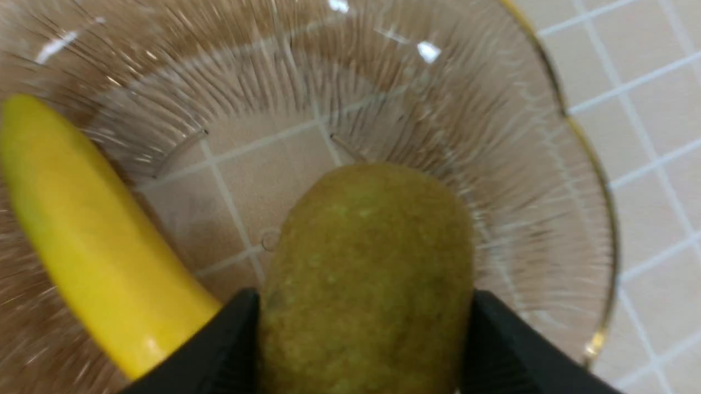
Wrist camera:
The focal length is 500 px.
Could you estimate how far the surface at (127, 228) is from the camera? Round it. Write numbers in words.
sixteen centimetres
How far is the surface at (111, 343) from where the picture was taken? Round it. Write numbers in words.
fourteen centimetres
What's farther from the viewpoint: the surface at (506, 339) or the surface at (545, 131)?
the surface at (545, 131)
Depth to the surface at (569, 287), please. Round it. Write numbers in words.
nineteen centimetres
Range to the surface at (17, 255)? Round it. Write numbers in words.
seventeen centimetres
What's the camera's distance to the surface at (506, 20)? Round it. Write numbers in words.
nineteen centimetres
